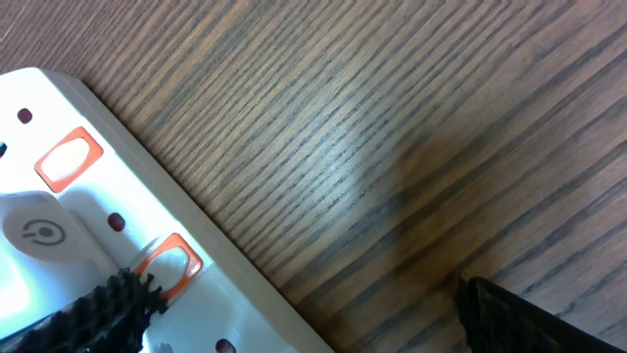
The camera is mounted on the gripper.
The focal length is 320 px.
**Question:** Please state the horizontal and vertical adjustment that aligns the gripper's axis with the power symbol near <40, 232>. In cm, please. Roughly is fine.
**Answer:** left by 7 cm; up by 2 cm

